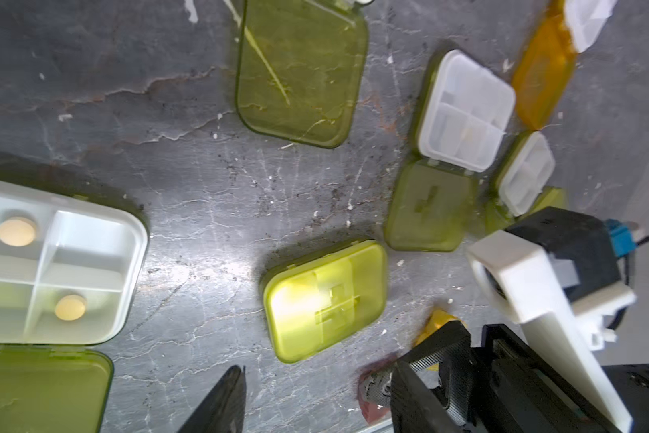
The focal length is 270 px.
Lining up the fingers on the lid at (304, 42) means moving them 0.7 cm left and 10.7 cm up.
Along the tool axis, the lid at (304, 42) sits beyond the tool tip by 10.8 cm.
